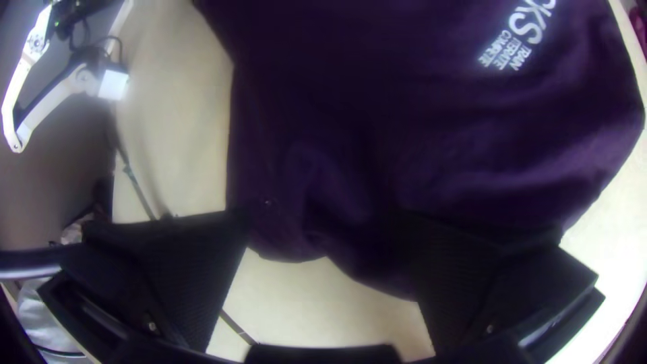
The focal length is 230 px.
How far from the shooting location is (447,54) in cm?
12.8

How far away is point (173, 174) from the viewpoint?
0.749 ft

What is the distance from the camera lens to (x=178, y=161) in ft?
0.736

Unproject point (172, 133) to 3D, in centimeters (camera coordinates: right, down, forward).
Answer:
(-17.8, -2.5, 23.0)

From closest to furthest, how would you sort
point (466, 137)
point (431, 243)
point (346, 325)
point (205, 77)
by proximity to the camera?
point (431, 243)
point (466, 137)
point (346, 325)
point (205, 77)

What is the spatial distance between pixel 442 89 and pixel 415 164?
0.161 ft

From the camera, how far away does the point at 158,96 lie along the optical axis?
0.825 ft

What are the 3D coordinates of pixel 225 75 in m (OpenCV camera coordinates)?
(-0.095, -0.076, 0.199)

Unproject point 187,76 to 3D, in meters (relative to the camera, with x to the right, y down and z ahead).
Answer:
(-0.160, -0.091, 0.225)

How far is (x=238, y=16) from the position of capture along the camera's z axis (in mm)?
193

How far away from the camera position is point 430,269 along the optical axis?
0.072m

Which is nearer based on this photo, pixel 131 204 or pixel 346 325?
pixel 346 325

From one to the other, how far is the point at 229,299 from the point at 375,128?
0.221 metres

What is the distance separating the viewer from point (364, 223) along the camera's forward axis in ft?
0.442

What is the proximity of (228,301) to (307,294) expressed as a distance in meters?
0.105

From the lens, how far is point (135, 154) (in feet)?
0.907

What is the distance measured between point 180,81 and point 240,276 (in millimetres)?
228

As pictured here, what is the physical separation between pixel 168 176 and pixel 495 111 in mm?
318

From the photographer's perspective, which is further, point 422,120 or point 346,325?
point 346,325

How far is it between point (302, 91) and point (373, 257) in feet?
0.380

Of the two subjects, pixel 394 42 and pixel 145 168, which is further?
pixel 145 168

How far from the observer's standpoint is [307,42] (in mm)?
154

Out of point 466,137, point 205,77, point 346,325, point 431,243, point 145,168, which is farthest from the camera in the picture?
point 145,168
